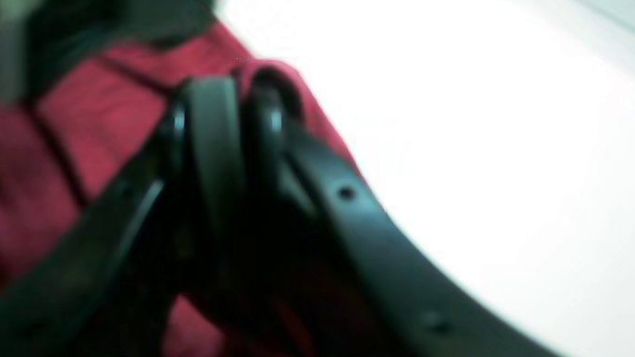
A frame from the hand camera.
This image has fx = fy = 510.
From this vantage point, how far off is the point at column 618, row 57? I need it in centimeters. 47.1
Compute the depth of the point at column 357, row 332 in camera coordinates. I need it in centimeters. 6.8
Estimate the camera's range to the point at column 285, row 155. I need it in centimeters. 9.4
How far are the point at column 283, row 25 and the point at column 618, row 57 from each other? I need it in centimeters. 29.1
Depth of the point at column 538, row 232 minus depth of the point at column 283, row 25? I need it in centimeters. -7.9
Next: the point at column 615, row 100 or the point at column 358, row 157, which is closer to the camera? point at column 358, row 157
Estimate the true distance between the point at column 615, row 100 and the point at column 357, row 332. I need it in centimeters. 42.8
